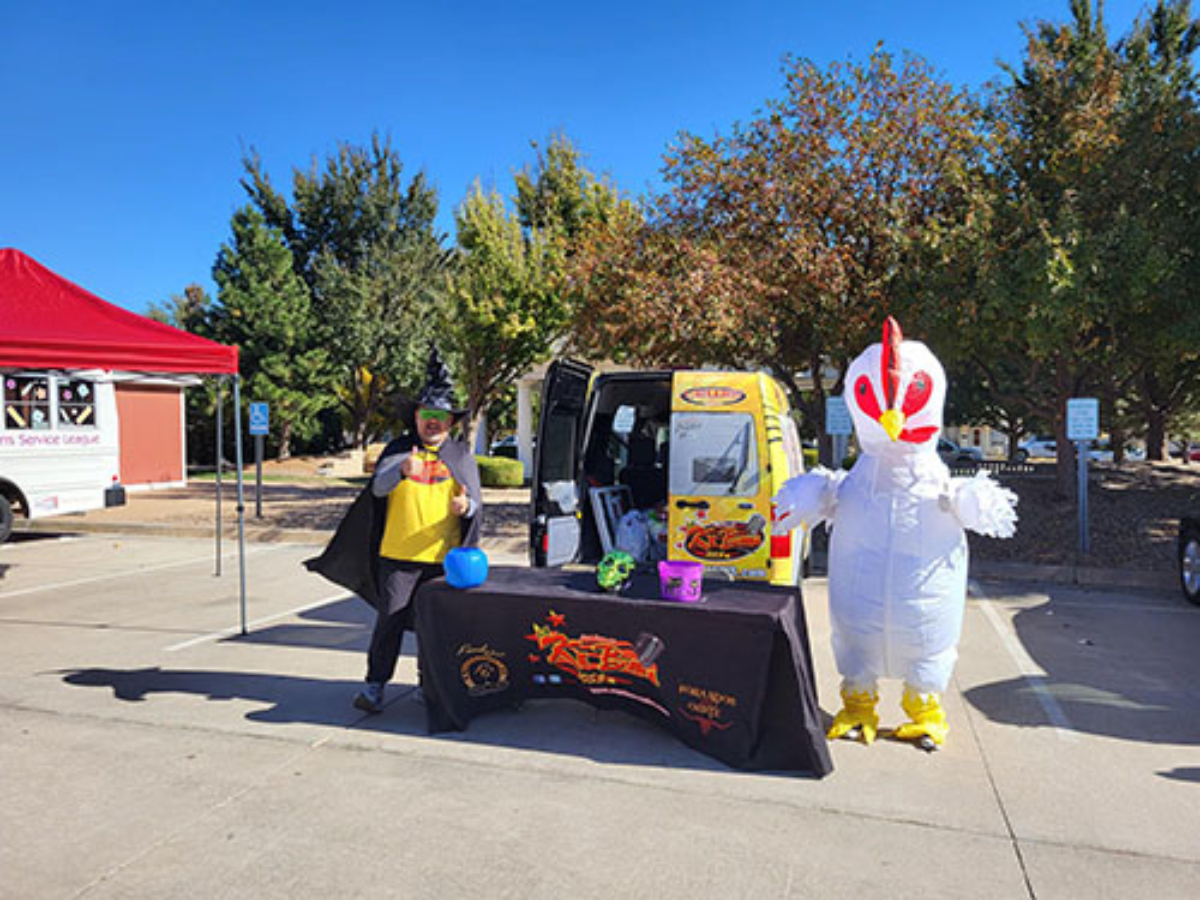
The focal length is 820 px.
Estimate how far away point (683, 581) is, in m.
4.047
